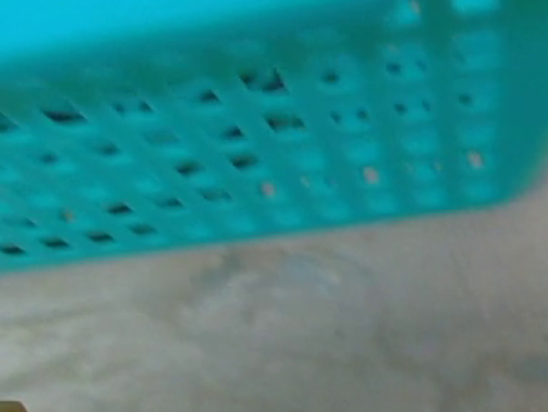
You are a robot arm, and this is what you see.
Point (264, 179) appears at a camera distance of 5.6 inches.
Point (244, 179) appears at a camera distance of 5.5 inches.
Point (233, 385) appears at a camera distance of 6.4 inches.
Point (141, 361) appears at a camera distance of 6.8 inches.
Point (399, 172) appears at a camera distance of 5.6 inches.
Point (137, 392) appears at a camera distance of 6.6 inches.
